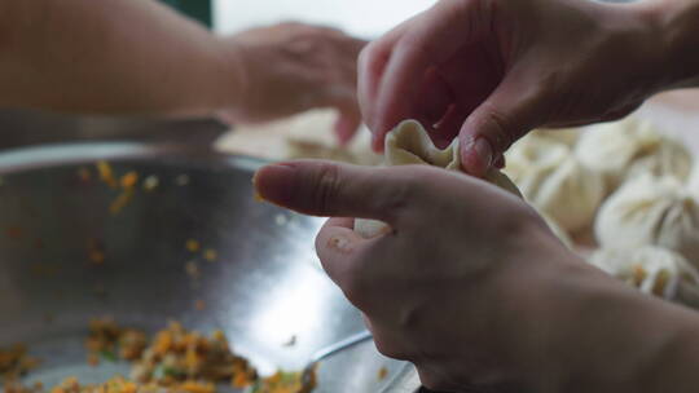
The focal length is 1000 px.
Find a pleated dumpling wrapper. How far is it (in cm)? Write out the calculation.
Pixel: (425, 154)
Opposite edges: (355, 220), (499, 171)
Size in pixels = √((499 − 355)² + (220 − 171)²) = 152 px
True size ≈ 6.0 cm
Depth = focal length × true size / size in pixels = 1000 × 6.0 / 152 = 39.5 cm
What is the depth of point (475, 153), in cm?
38.5
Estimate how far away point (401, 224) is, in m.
0.32
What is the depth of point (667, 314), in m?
0.31
